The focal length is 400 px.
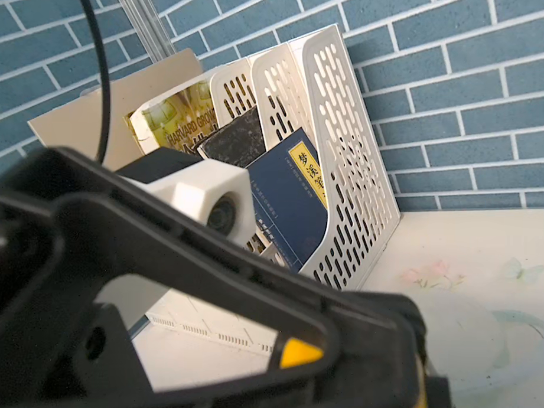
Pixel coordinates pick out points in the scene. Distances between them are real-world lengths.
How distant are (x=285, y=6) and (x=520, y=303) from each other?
0.47m

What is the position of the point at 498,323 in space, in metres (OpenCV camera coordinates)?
(0.224, 0.111, 0.361)

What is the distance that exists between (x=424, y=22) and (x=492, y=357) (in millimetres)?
358

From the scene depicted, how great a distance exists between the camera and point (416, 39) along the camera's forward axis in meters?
0.47

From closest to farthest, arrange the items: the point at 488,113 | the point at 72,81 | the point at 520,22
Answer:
1. the point at 520,22
2. the point at 488,113
3. the point at 72,81

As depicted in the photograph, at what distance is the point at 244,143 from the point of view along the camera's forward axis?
20.49 inches

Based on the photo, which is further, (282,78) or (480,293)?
(282,78)

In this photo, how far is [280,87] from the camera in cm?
51.1

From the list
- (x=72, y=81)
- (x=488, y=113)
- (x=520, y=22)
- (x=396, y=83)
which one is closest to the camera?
(x=520, y=22)

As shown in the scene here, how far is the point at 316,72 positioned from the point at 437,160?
0.23 metres

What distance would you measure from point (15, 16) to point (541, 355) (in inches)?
29.95

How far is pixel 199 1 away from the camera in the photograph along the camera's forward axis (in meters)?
0.66

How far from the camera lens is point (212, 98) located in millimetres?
540

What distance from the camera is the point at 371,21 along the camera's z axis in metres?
0.50

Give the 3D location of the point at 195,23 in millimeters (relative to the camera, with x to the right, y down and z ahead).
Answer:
(-120, -280, 698)

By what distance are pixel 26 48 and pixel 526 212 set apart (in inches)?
28.51

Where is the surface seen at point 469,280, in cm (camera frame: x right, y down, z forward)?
(22.7, 8.2, 42.3)

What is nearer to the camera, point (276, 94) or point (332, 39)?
point (332, 39)

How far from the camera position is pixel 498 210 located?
52.3cm

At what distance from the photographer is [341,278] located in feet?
1.55

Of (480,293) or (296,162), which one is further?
(296,162)

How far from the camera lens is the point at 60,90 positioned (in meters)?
0.67

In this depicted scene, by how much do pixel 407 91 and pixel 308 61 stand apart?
163mm
